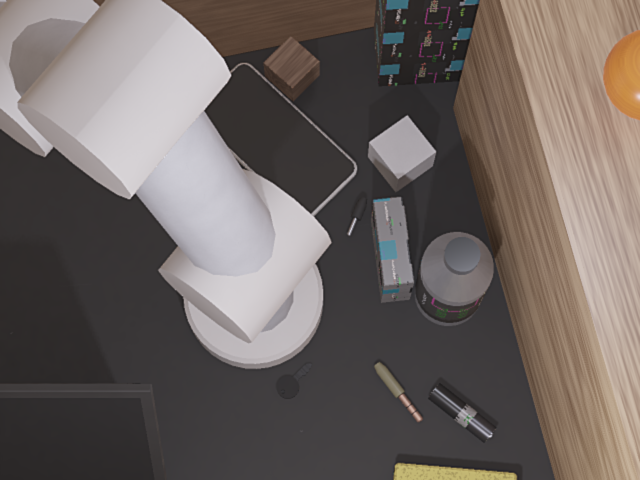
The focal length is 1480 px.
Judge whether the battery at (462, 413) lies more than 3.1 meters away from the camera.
no
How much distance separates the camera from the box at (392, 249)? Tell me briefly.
Around 1.32 meters.
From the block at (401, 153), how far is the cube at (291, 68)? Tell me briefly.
About 0.13 meters.
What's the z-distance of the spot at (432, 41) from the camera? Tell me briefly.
The spot at (432, 41) sits about 1.33 meters away.
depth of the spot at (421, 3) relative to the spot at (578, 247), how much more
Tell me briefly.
I'd say 0.19 meters.
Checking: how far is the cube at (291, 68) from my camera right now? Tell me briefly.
Close to 1.40 meters.
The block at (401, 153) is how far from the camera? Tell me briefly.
It's 1.37 meters away.
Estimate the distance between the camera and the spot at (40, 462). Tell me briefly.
About 1.25 meters from the camera.
